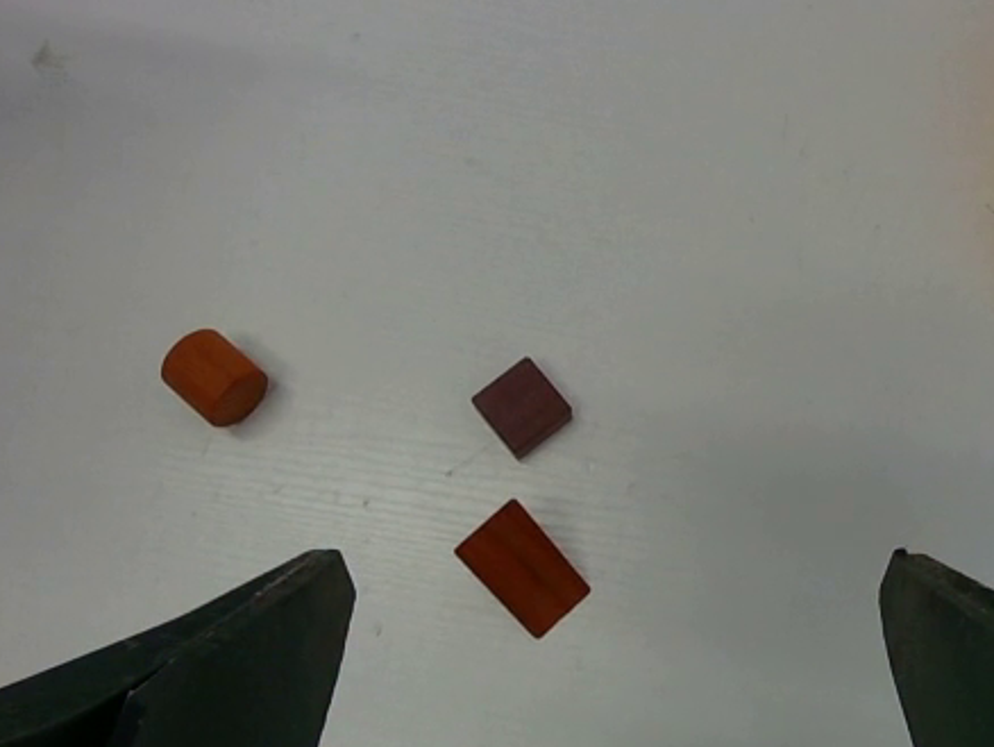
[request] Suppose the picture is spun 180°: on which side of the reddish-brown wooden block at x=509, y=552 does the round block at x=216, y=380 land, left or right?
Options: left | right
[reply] right
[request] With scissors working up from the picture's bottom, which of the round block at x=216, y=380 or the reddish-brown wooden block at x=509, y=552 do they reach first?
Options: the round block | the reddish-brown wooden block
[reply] the reddish-brown wooden block
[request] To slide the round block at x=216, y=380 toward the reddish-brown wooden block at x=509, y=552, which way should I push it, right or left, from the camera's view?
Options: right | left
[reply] right
